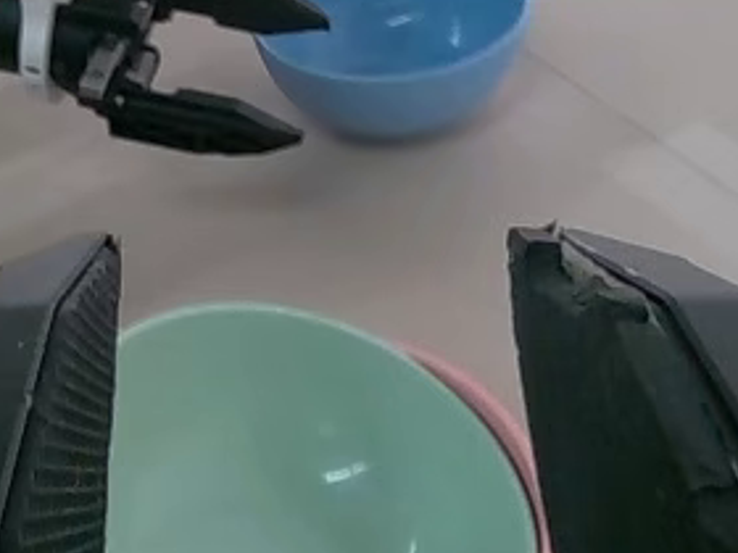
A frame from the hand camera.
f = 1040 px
1. Tell me the distance from the camera to point [22, 383]. Use a full sentence.
In camera coordinates, point [22, 383] has a depth of 2.7in.
2. Check which of point [278, 9] and point [691, 393] is farther from the camera. Use a full sentence.
Between point [278, 9] and point [691, 393], the one lying at greater depth is point [278, 9].
3. Which is further into the scene, point [457, 214] or point [6, 317]? Use a full sentence.
Comparing how far point [457, 214] and point [6, 317] are from the camera, the farther is point [457, 214].
4. does the camera sit more than 10in from point [64, 25]
True or false?
True
5. Point [101, 293] is less than 2in from camera, true? True or false?
False
6. What is the true 3D distance from point [457, 214] to point [691, 393]? Use a full sentence.
As the crow flies, point [457, 214] to point [691, 393] is 15.3in.
